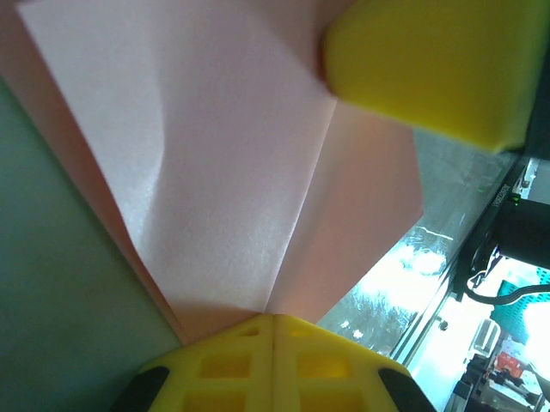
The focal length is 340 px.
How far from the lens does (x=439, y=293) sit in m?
0.27

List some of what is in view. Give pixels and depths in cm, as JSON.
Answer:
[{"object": "yellow block", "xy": [430, 69], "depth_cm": 5.9}]

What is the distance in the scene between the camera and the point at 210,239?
69 millimetres

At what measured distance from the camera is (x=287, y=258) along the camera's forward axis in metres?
0.09

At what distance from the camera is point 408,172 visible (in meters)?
0.14

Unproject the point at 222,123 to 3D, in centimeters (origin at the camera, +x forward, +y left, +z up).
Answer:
(6.2, 0.9, 1.6)

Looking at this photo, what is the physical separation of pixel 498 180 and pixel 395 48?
32.8 cm

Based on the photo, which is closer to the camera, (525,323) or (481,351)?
(481,351)

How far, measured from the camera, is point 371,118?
0.10 m

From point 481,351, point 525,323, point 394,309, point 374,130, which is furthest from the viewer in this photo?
point 525,323

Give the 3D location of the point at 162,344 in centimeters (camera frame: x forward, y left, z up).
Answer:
(6.8, 2.1, -2.7)

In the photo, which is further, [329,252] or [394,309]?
[394,309]

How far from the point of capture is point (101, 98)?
1.80 inches

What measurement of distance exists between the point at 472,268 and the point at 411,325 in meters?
0.11

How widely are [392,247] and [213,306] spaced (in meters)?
0.10

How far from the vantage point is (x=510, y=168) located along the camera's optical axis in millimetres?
359

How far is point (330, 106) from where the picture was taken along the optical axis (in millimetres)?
84

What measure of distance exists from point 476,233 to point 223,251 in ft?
0.97
